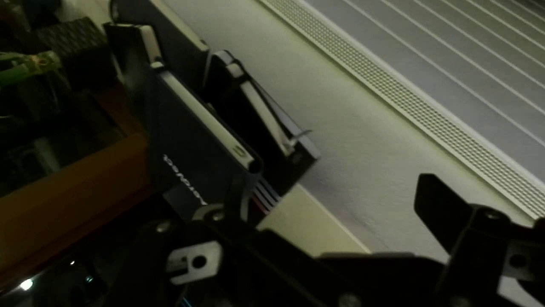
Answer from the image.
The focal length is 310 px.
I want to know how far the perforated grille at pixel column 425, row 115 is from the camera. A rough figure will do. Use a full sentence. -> The perforated grille at pixel column 425, row 115 has a depth from the camera of 38 cm.
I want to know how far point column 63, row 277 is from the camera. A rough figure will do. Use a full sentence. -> Point column 63, row 277 has a depth from the camera of 41 cm.
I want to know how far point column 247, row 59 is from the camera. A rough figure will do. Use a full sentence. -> Point column 247, row 59 has a depth from the camera of 42 cm.
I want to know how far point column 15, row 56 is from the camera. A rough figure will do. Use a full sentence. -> Point column 15, row 56 has a depth from the camera of 40 cm.
